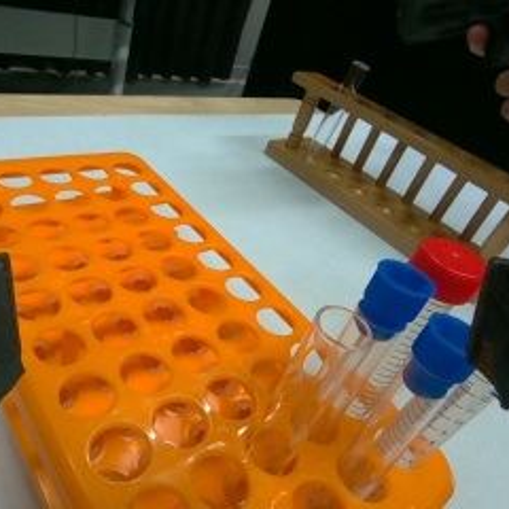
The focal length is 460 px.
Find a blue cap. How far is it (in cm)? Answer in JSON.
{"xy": [399, 289], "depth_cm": 12.0}
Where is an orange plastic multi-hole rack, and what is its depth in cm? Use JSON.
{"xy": [160, 327], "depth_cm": 18.2}
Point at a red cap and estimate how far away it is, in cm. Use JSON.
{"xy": [444, 259], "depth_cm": 13.4}
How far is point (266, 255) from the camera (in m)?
0.331
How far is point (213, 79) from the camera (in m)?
2.713
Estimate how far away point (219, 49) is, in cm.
260.6
